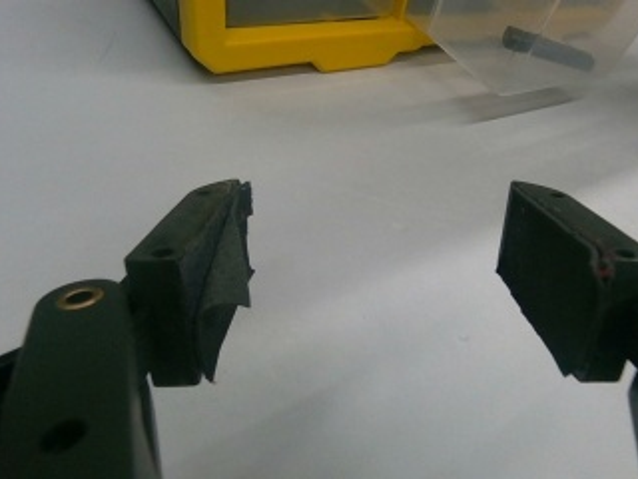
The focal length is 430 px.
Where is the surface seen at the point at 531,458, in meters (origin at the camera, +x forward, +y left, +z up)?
(0.129, -0.066, -0.068)

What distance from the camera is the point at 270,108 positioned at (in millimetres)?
231

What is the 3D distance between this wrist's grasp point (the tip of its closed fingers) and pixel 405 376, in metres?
0.063

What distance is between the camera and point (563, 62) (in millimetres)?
245

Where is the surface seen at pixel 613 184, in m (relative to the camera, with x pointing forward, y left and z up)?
(0.235, -0.170, 0.032)

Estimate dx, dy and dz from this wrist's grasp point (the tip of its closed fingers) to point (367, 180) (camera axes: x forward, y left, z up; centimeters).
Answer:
(9.7, -1.0, 2.3)

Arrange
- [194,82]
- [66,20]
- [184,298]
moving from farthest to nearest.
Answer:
[66,20] → [194,82] → [184,298]

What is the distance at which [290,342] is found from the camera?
0.473 feet

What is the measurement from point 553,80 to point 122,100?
0.244m

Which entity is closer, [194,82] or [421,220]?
[421,220]

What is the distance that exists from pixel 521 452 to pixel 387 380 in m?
0.047

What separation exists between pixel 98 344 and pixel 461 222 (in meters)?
0.165

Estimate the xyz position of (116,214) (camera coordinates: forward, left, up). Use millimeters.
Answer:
(169, 76, 9)

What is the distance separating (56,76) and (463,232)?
8.23 inches

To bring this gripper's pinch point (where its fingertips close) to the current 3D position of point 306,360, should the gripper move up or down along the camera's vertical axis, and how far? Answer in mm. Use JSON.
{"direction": "down", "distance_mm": 44}

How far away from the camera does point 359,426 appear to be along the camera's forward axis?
0.129 meters

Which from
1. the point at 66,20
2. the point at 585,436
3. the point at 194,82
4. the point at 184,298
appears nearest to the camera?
the point at 184,298

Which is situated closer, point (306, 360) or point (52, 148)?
point (306, 360)

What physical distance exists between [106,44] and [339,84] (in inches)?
5.14

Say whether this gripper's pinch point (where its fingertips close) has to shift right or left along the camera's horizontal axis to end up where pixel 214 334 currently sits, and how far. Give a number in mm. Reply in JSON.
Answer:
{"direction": "left", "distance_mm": 35}

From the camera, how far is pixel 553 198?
9.1cm

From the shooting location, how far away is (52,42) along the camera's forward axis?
239 millimetres

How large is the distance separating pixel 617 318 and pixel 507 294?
103mm

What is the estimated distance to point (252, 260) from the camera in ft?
0.539

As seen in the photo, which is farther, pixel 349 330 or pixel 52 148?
pixel 52 148

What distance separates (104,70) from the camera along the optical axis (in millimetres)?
230

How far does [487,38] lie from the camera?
0.232 m
